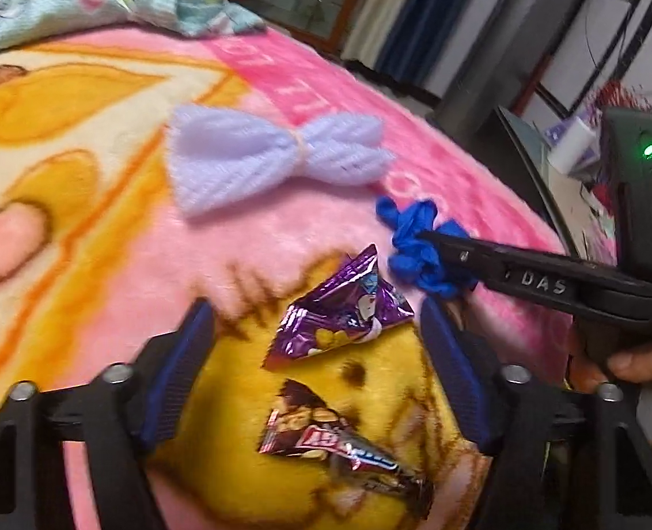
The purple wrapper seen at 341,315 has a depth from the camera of 156mm.
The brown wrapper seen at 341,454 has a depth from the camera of 121mm.
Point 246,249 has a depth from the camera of 181mm.
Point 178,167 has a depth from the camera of 167mm.
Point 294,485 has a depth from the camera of 119mm.
